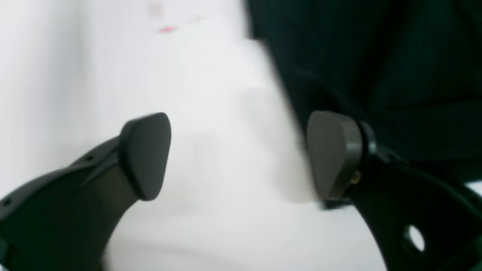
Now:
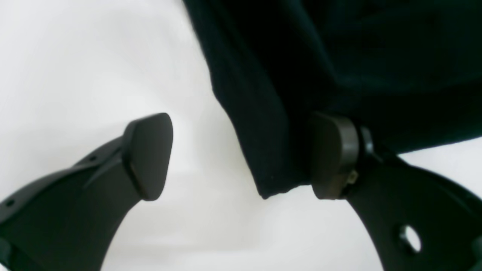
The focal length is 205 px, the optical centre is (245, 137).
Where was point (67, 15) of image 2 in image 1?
[202, 101]
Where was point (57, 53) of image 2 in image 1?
[192, 120]
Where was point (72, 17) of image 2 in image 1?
[205, 102]
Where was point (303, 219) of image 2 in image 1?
[339, 243]
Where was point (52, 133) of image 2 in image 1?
[180, 165]
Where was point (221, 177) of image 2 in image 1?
[283, 205]
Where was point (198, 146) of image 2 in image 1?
[270, 184]
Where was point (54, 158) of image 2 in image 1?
[178, 180]
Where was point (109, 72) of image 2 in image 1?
[221, 134]
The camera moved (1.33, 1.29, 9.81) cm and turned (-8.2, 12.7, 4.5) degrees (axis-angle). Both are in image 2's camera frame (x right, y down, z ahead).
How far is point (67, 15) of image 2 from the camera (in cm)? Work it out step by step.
Same point in image 1: (202, 101)
Lens distortion: small
Corrected for the turn = (202, 101) rotated by (8.2, -12.7, -4.5) degrees = (144, 71)
Shift in x = 144 - 67 = 77 px
Pixels from centre = 144 - 245 = -101 px
Depth = (focal length * move right - pixels from centre * move ahead) / shift = (205 * 1.33 - (-101) * 9.81) / 77 = (272.65 - (-990.81)) / 77 = 1263.46 / 77 = 16.4 cm
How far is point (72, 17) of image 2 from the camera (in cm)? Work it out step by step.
Same point in image 1: (205, 102)
Lens distortion: small
Corrected for the turn = (205, 102) rotated by (8.2, -12.7, -4.5) degrees = (148, 72)
Shift in x = 148 - 72 = 76 px
Pixels from centre = 148 - 245 = -97 px
Depth = (focal length * move right - pixels from centre * move ahead) / shift = (205 * 1.33 - (-97) * 9.81) / 76 = (272.65 - (-951.57)) / 76 = 1224.22 / 76 = 16.1 cm
